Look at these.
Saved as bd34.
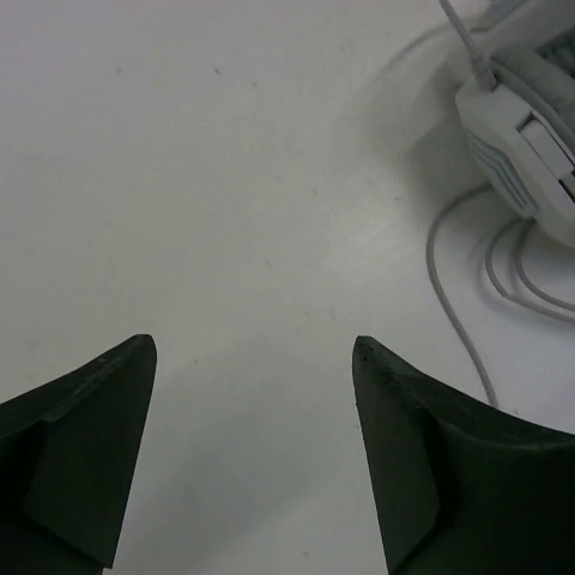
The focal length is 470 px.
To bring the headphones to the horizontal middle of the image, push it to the left.
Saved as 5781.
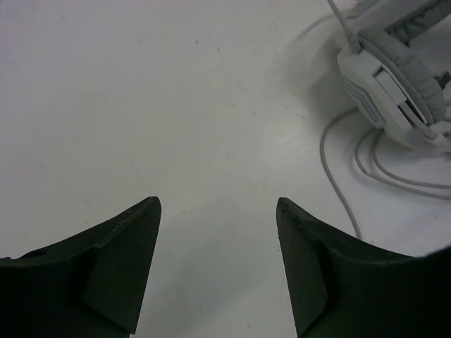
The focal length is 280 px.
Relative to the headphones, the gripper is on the left.
